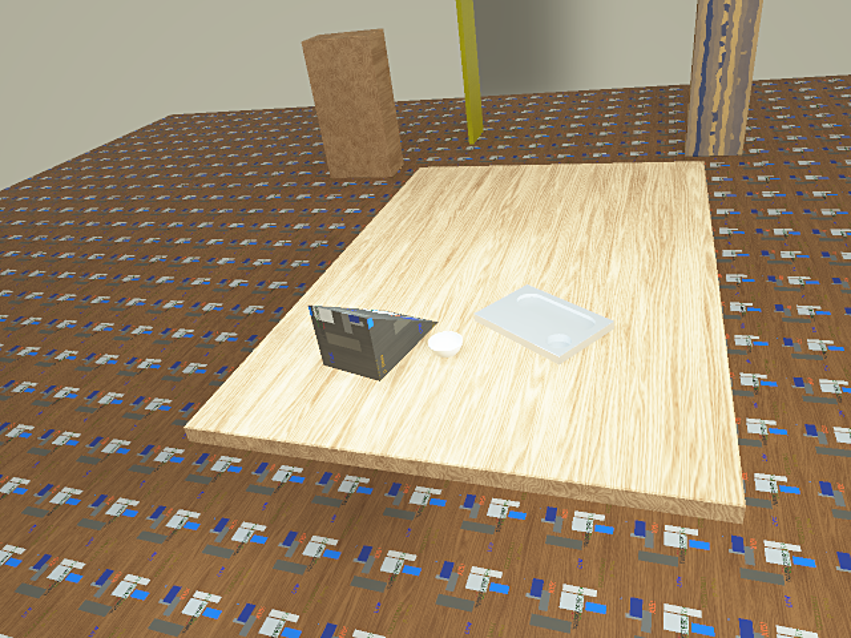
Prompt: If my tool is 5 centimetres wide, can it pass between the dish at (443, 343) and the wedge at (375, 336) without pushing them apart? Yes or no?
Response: No

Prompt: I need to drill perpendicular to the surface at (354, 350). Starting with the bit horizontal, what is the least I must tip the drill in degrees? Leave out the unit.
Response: 0

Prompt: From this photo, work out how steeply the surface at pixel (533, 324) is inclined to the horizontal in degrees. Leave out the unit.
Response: 0

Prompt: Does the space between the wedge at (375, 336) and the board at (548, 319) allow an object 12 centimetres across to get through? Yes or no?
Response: No

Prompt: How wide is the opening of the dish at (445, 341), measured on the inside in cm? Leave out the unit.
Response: 5

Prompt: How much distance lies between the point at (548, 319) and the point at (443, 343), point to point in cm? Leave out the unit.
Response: 17

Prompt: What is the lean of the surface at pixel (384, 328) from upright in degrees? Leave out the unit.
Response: 0

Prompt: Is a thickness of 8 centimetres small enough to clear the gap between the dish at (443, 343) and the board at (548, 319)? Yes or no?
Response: No

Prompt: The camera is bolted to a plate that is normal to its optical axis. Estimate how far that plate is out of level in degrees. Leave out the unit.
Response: 58

